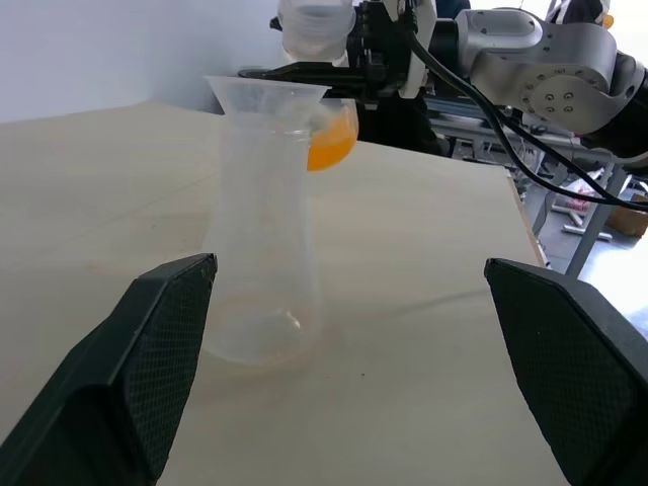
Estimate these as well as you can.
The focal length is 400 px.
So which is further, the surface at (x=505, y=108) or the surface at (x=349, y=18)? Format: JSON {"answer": "surface at (x=505, y=108)"}
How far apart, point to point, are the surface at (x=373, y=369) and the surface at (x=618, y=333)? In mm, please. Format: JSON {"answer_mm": 184}
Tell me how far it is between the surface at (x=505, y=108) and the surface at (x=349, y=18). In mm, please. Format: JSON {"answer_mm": 155}
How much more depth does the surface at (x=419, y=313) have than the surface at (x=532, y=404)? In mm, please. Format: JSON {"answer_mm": 215}
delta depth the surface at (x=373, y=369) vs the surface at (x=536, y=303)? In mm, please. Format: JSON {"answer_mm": 157}
